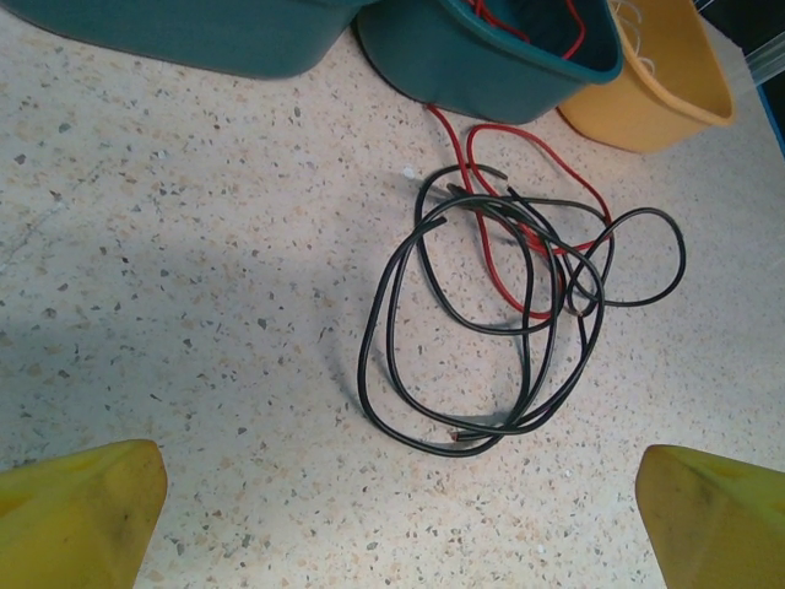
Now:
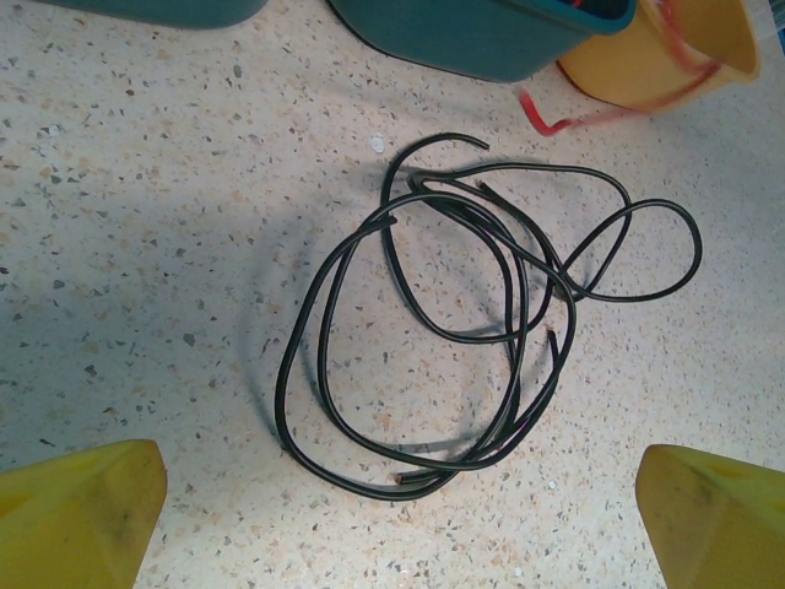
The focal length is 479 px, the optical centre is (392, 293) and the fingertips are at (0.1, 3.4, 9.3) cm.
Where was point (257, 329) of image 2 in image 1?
[315, 318]
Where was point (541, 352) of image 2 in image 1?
[553, 355]
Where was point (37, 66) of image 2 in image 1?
[150, 106]
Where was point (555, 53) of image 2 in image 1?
[555, 100]
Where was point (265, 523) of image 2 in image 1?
[324, 481]
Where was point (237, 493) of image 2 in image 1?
[301, 454]
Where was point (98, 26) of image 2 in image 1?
[194, 76]
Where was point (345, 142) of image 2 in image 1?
[382, 171]
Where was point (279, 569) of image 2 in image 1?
[335, 522]
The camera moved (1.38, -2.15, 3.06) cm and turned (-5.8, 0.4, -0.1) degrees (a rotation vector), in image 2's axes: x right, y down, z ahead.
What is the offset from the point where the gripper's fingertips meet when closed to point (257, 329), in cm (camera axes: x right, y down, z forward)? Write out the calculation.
Same point in image 1: (315, 318)
Lens distortion: small
Corrected for the turn = (315, 318) rotated by (5.8, -0.4, 0.1) degrees = (312, 269)
Disparity in y = 269 - 329 = -60 px
Pixels from centre = 269 - 293 = -24 px
Depth = (focal length * move down - pixels from centre * move ahead) / disparity = (479 * (-2.15) - (-24) * 3.06) / (-60) = (-1029.85 - (-73.44)) / (-60) = -956.41 / (-60) = 15.9 cm
Right of the camera = (x - centre x) * depth / focal length = (257 - 392) * 15.9 / 479 = -4.5 cm
Down from the camera = (y - centre y) * depth / focal length = (329 - 293) * 15.9 / 479 = 1.2 cm
From the fingertips = (right, down, depth) - fingertips = (-4.5, 1.2, 15.9) - (0.1, 3.4, 9.3) = (-4.6, -2.2, 6.6) cm
Between the fingers? no
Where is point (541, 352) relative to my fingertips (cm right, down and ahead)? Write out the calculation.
Same point in image 1: (553, 355)
Lens distortion: small
Corrected for the turn = (553, 355) rotated by (5.8, -0.4, 0.1) degrees = (548, 306)
Disparity in y = 306 - 352 = -46 px
Pixels from centre = 306 - 293 = 13 px
Depth = (focal length * move down - pixels from centre * move ahead) / disparity = (479 * (-2.15) - 13 * 3.06) / (-46) = (-1029.85 - 39.78) / (-46) = -1069.63 / (-46) = 23.3 cm
Right of the camera = (x - centre x) * depth / focal length = (541 - 392) * 23.3 / 479 = 7.2 cm
Down from the camera = (y - centre y) * depth / focal length = (352 - 293) * 23.3 / 479 = 2.9 cm
From the fingertips = (right, down, depth) - fingertips = (7.2, 2.9, 23.3) - (0.1, 3.4, 9.3) = (7.1, -0.5, 14.0) cm
Between the fingers? no
